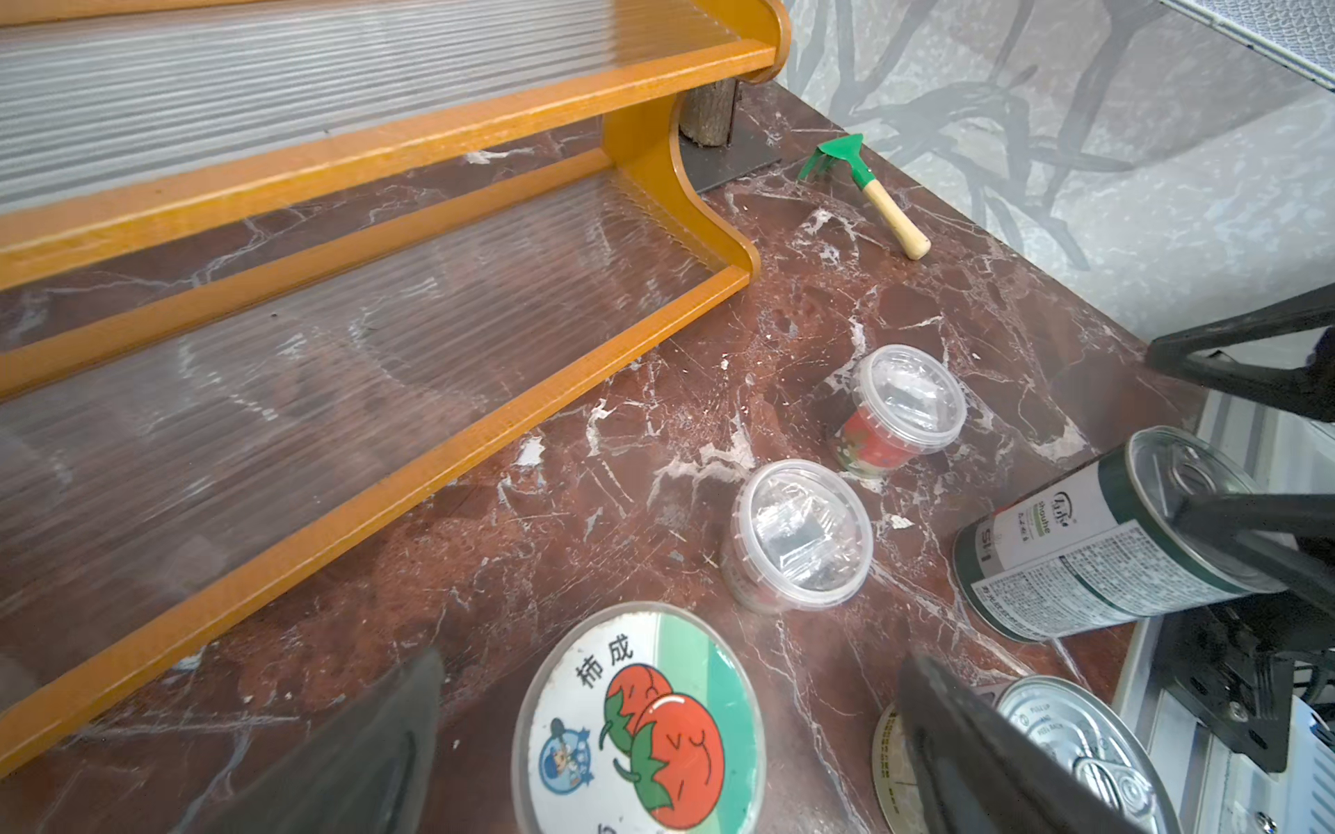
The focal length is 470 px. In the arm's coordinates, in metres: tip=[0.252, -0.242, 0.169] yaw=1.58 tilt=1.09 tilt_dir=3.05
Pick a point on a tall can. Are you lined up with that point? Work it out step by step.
Tall can: pixel (1082, 560)
Where the gripper would land, going straight down: (622, 713)
Offset right in the picture ≈ 0.225 m
Offset up in the picture ≈ 0.065 m
Picture right, in the arm's axes = (cos(yaw), sin(yaw)) = (cos(1.58), sin(1.58)) = (-0.009, 1.000)
Picture up, in the arm's axes = (-sin(yaw), cos(yaw)) = (-1.000, -0.009)
Move = offset right × picture right + offset up × picture up = 0.225 × (-0.009, 1.000) + 0.065 × (-1.000, -0.009) = (-0.067, 0.224) m
New position = tip + move = (0.252, -0.242) + (-0.067, 0.224) = (0.185, -0.018) m
Length of the move = √((-0.067)² + 0.224²) = 0.234 m
Lined up (within 0.02 m)? 0.234 ≥ 0.02, so no
